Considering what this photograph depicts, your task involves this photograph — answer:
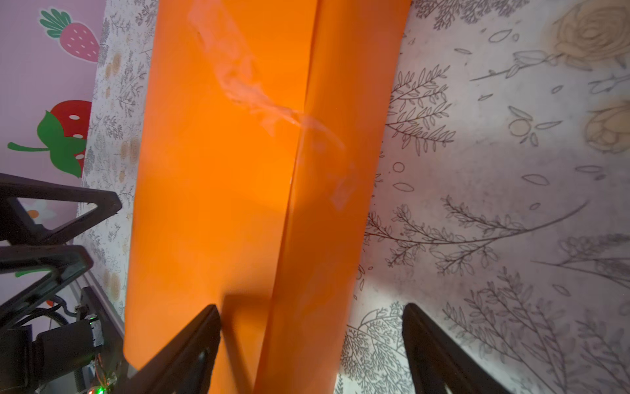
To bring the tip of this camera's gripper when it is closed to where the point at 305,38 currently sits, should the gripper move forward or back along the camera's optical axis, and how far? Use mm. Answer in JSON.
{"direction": "back", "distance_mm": 20}

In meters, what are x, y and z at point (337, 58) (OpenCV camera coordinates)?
(0.009, -0.045, 0.080)

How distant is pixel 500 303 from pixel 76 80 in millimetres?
756

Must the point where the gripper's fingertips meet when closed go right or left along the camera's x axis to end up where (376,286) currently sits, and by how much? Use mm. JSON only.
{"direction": "right", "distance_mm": 40}

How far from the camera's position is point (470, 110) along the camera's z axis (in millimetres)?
114

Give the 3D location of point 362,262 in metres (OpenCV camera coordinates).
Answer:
(0.032, 0.042, 0.140)

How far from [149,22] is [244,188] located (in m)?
0.40

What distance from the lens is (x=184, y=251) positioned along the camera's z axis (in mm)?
109

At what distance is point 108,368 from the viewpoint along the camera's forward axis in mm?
311

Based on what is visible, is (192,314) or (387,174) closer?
(192,314)

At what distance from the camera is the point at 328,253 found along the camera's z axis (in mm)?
102

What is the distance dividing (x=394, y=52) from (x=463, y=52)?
35 millimetres

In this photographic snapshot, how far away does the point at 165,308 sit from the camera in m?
0.12

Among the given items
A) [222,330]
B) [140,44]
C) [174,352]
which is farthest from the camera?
[140,44]

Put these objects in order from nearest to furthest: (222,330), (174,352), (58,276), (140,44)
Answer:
(174,352), (222,330), (58,276), (140,44)

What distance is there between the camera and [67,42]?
45.3 centimetres

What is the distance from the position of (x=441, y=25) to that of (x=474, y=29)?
17 mm

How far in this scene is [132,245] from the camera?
0.455 feet

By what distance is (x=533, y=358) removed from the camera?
9.7cm

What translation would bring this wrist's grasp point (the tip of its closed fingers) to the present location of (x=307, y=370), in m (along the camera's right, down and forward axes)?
(-0.001, 0.031, 0.012)

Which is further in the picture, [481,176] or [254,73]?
[481,176]

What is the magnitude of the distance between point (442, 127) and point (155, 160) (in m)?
0.16

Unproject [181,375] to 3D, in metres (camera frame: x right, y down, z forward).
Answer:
(-0.041, 0.054, 0.069)

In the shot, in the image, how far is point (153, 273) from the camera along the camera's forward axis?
12.5cm

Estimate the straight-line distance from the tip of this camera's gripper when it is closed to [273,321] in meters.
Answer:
0.02

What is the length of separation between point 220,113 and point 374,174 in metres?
0.09

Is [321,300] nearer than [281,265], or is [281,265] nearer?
[281,265]
